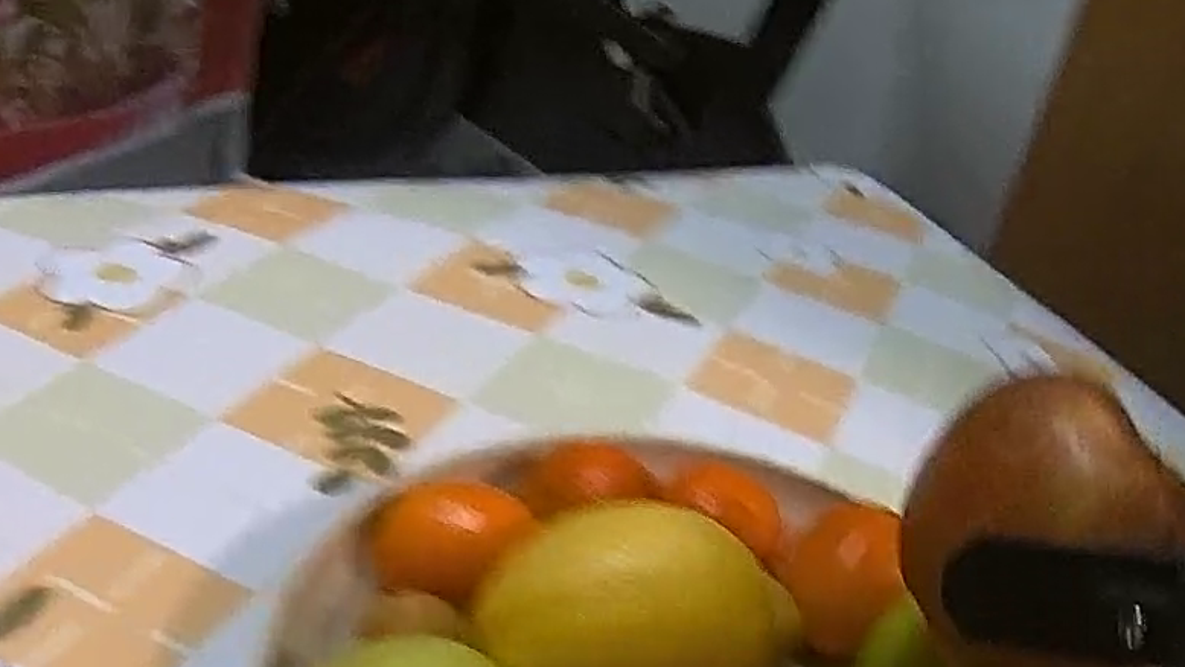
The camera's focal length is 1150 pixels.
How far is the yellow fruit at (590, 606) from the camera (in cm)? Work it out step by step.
Real span ≈ 6.3 cm
Endpoints: (475, 601), (774, 615)
Apparent span = √((774 − 475)² + (615 − 601)²) = 299 px
Distance from the camera = focal length × real span / apparent span = 1150 × 6.3 / 299 = 24.2 cm
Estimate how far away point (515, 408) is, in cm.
36.9
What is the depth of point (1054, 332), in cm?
50.1
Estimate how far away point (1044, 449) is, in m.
0.186
